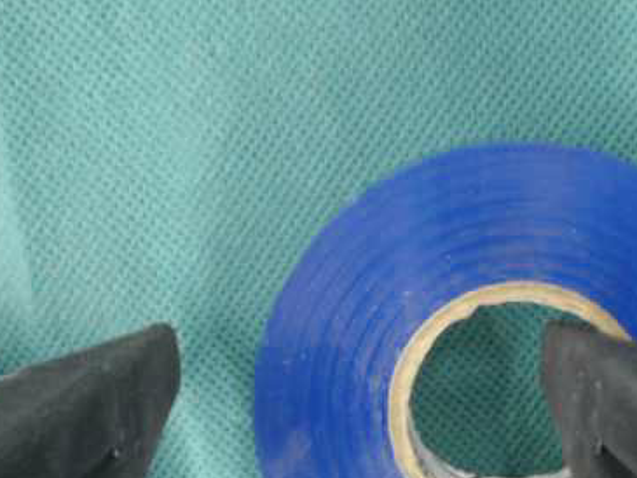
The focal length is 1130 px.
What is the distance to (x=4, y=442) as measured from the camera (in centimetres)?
10.5

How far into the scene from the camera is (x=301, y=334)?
14.8 centimetres

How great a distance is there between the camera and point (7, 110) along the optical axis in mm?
162

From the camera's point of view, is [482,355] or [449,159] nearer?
[449,159]

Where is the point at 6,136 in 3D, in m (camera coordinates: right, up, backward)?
(-0.044, 0.014, -0.162)

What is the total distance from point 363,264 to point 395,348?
0.040 feet

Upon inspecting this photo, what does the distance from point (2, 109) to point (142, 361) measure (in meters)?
0.05

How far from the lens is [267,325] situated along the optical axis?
14.8cm

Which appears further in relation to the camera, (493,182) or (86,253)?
(86,253)

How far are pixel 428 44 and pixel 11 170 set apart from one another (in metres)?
0.06

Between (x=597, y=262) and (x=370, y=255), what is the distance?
0.03 m

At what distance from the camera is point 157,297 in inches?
6.51

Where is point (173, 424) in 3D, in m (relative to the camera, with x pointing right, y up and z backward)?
(-0.022, -0.028, -0.169)

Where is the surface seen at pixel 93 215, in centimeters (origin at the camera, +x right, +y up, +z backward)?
(-3.2, 0.3, -16.4)

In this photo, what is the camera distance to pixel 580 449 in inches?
5.61

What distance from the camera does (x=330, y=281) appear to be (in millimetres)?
146

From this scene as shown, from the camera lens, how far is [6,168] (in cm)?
16.3

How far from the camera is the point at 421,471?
0.15m

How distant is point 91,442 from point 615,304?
0.07 m
